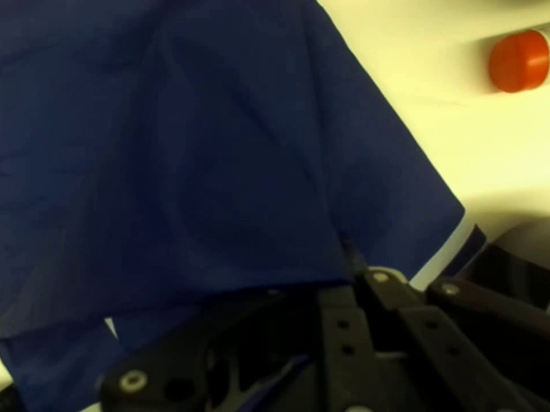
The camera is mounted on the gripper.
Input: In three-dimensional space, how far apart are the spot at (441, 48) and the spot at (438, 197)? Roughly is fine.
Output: 9 cm
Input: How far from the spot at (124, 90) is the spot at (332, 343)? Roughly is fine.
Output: 20 cm
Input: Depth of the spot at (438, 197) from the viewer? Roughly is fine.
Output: 25 cm
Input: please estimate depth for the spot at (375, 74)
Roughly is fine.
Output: 25 cm
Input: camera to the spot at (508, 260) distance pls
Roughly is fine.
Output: 23 cm
